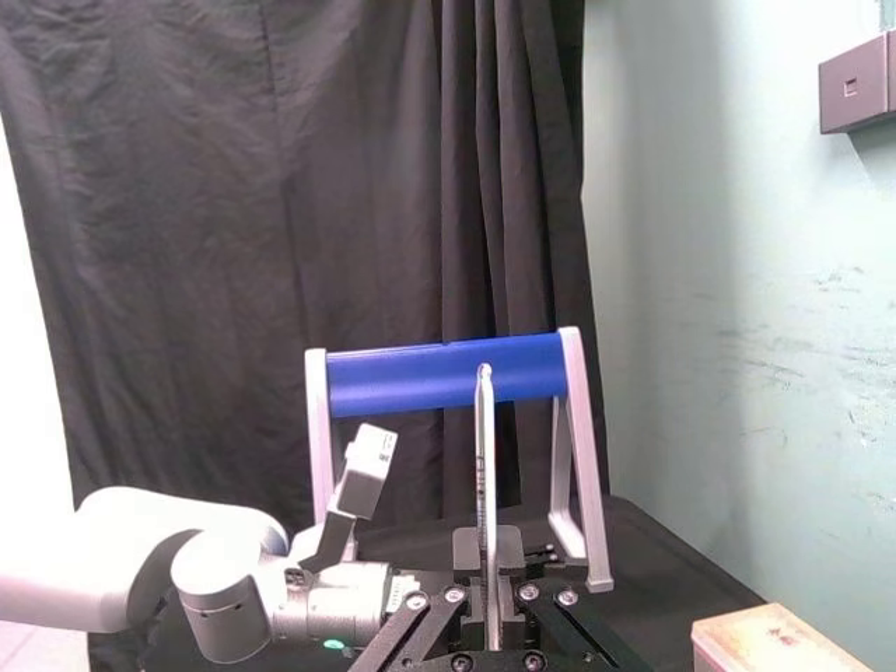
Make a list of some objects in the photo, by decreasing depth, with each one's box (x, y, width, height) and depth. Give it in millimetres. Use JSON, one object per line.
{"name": "black curtain", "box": [0, 0, 606, 532], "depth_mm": 1278}
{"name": "brown wall switch box", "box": [819, 32, 77, 101], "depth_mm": 635}

